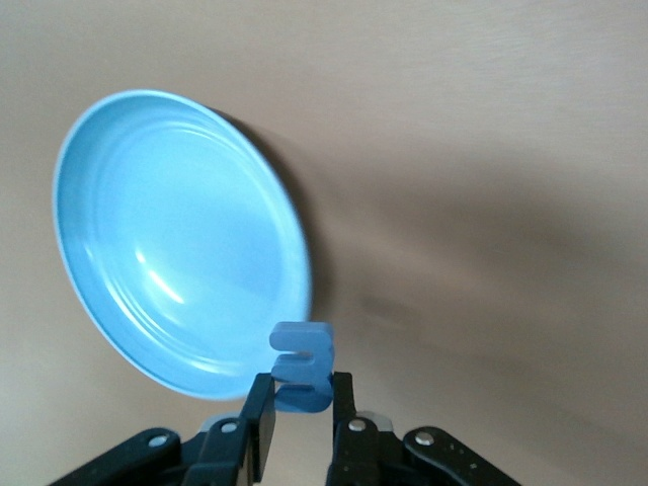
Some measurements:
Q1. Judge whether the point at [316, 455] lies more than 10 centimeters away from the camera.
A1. Yes.

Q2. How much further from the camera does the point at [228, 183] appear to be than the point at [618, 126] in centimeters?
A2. 7.3 centimeters.

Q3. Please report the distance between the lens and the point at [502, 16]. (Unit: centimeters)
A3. 16.5 centimeters.

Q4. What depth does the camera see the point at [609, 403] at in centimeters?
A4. 19.4 centimeters.

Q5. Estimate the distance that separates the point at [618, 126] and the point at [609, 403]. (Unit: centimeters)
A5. 13.4 centimeters.

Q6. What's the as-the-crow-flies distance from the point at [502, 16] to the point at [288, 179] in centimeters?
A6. 12.9 centimeters.

